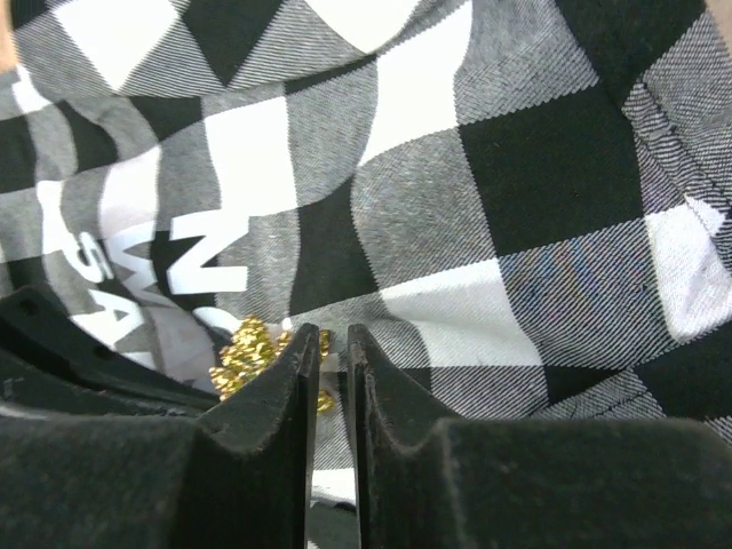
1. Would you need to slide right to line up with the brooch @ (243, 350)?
nope
